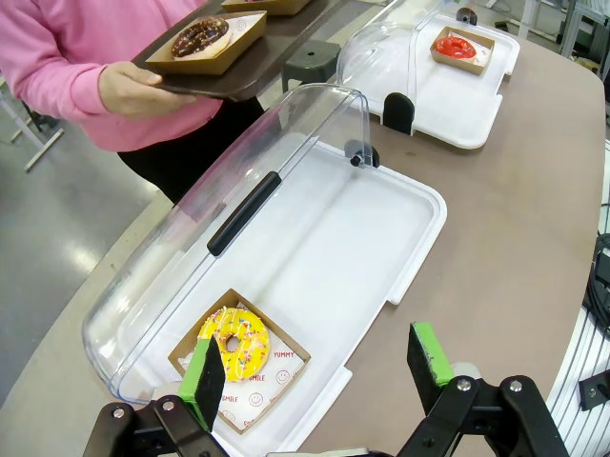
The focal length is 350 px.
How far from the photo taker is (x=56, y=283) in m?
1.625

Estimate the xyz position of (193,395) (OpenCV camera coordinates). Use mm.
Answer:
(-36, 52, 99)

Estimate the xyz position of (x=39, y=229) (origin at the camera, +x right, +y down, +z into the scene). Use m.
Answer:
(-1.798, -0.026, 1.859)

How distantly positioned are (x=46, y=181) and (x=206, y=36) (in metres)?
2.497

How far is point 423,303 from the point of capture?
429 millimetres

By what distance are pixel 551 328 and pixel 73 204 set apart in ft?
7.937

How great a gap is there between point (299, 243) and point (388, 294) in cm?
14.9

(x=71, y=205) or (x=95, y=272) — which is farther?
(x=71, y=205)

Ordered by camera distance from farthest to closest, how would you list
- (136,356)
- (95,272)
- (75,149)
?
(75,149)
(95,272)
(136,356)

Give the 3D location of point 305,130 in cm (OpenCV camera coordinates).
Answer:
(0.1, -10.8, 35.1)

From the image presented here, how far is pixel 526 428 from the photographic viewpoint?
0.221 feet

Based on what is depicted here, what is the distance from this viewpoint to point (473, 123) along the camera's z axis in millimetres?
552

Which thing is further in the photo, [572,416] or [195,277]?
[572,416]

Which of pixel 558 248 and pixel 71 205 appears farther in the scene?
pixel 71 205

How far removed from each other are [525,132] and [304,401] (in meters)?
0.592

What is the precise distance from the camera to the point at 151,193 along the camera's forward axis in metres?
1.824

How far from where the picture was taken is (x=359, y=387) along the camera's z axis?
0.392m

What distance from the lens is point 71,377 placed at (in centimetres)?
132.3

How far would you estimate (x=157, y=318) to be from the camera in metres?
0.282

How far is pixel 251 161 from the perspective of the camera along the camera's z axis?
1.106ft

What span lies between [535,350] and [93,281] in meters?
1.882

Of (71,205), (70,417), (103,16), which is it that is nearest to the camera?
(103,16)

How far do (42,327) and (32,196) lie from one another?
114.4 cm
